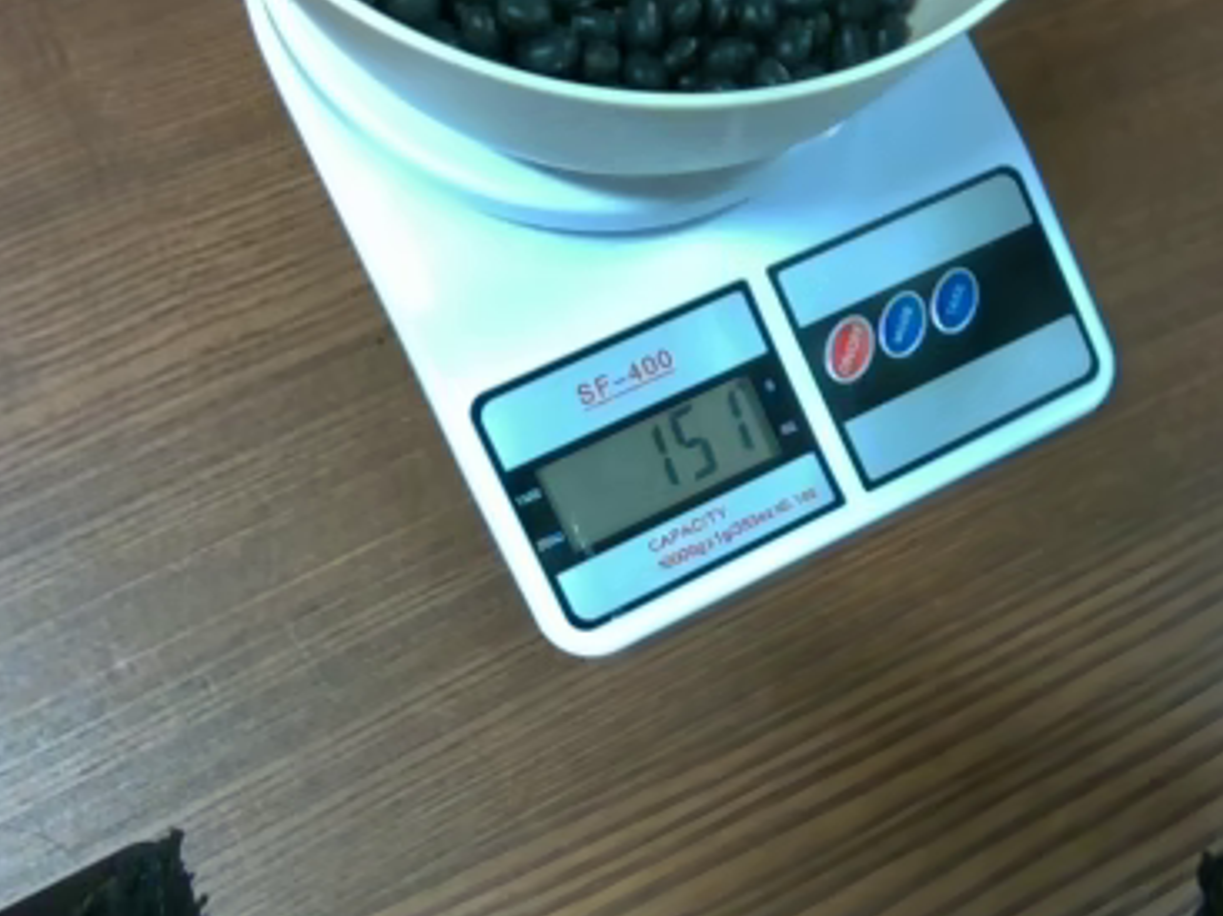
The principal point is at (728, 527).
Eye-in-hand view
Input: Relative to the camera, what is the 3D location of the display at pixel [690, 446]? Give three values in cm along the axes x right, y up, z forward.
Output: [-0.8, 1.8, 24.1]
